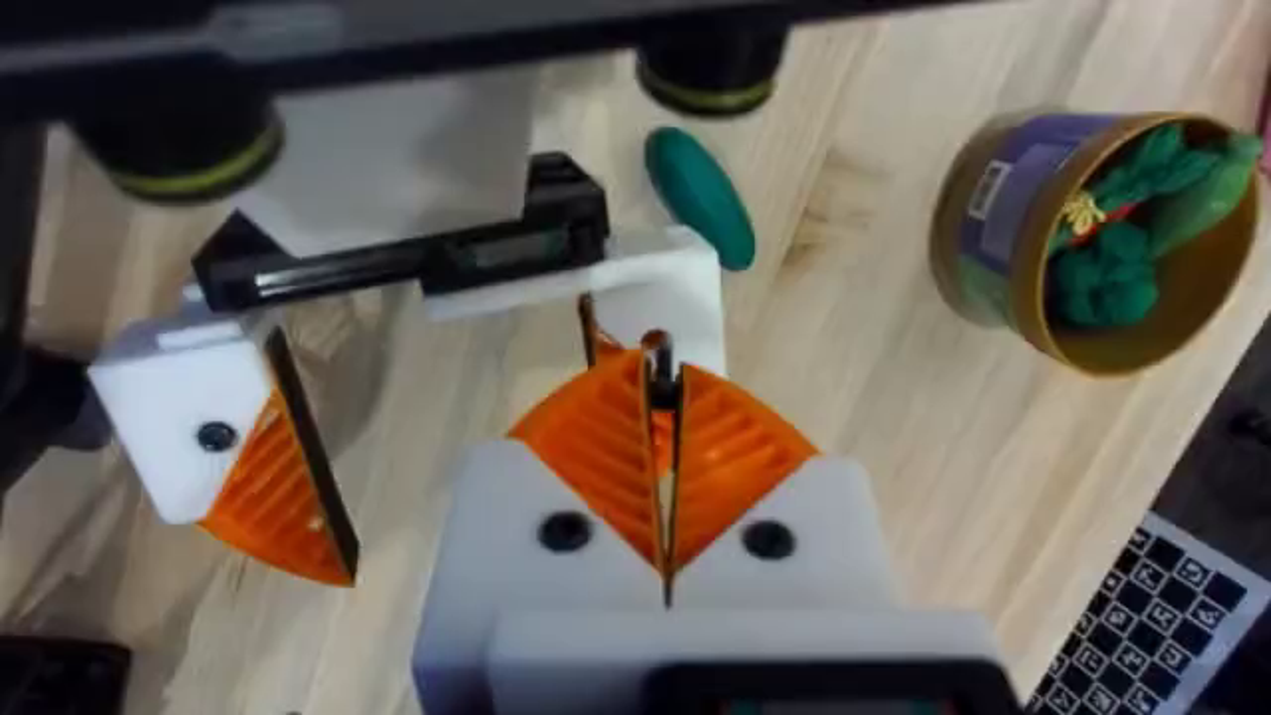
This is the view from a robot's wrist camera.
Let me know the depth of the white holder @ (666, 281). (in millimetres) about 213 millimeters
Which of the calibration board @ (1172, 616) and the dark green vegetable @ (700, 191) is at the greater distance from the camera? the calibration board
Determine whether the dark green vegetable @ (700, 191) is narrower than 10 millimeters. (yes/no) no
